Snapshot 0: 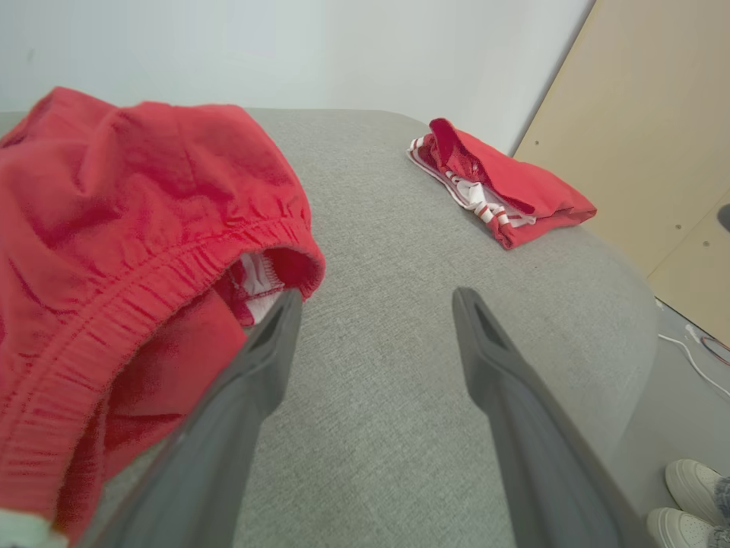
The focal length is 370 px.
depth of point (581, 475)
5.4 centimeters
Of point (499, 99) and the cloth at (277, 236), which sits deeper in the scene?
Point (499, 99)
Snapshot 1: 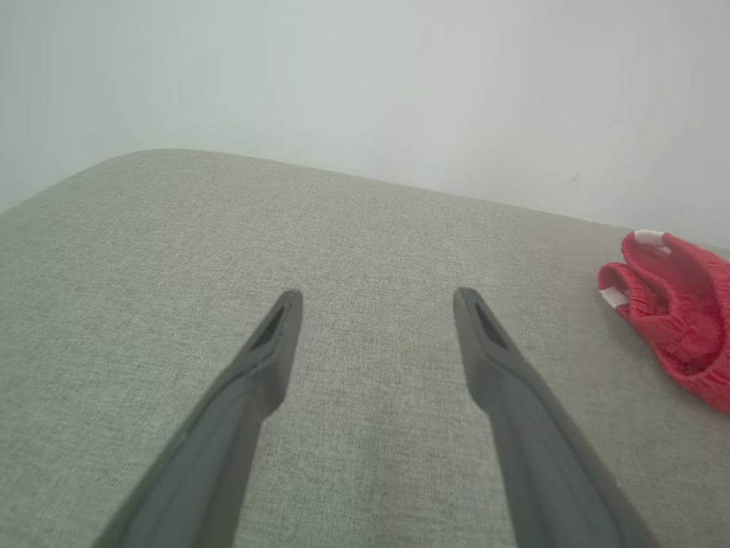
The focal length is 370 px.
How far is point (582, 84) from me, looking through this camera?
49.4 centimeters
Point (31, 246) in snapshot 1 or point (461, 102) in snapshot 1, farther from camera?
Point (461, 102) in snapshot 1
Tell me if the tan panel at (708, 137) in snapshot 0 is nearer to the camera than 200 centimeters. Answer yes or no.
Yes
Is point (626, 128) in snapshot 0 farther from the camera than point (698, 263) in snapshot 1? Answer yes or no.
Yes
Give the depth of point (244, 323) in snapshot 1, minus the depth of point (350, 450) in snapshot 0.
3.9 centimeters
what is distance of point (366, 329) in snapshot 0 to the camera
21.6 centimeters
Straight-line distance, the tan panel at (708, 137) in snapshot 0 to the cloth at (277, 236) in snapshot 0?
131.1 centimeters
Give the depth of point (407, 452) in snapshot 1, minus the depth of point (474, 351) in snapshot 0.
7.6 centimeters
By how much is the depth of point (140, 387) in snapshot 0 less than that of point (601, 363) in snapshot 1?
8.9 centimeters
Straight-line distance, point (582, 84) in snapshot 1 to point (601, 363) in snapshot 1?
44.7 centimeters
